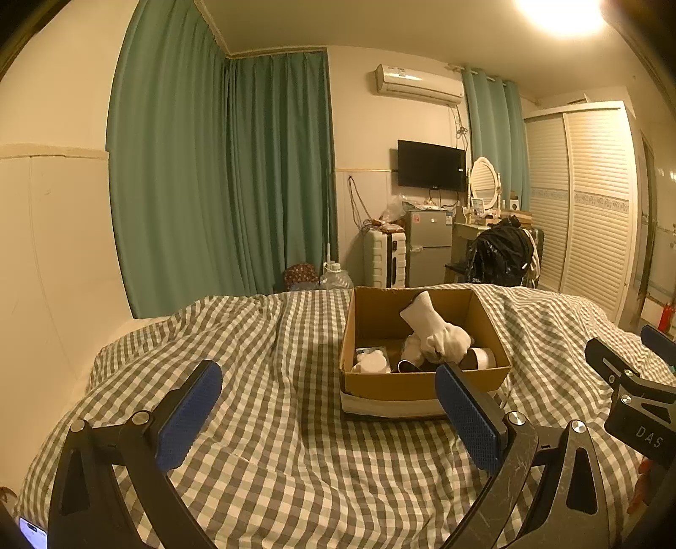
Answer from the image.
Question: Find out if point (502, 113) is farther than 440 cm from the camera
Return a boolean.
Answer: False

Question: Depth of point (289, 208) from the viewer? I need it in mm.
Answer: Approximately 2262 mm.

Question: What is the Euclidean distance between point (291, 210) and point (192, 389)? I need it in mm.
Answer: Roughly 2332 mm.

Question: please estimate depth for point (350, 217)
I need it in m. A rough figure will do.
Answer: It's roughly 2.26 m from the lens.

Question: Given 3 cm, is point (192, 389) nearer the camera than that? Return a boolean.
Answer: False

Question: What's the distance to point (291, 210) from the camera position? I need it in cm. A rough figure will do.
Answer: Looks like 228 cm.

